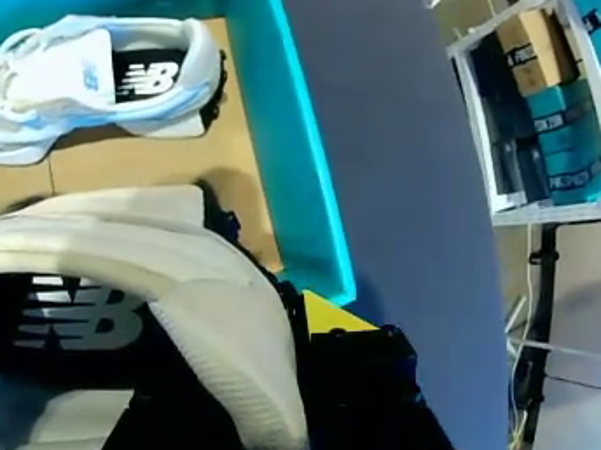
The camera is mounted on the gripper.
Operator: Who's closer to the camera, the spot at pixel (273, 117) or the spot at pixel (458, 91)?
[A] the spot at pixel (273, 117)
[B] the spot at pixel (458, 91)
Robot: [A]
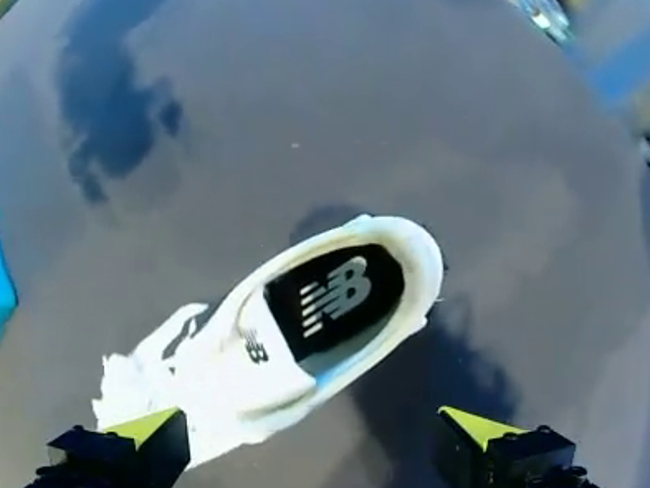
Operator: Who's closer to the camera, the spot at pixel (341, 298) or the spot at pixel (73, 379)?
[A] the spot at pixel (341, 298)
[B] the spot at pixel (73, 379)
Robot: [A]
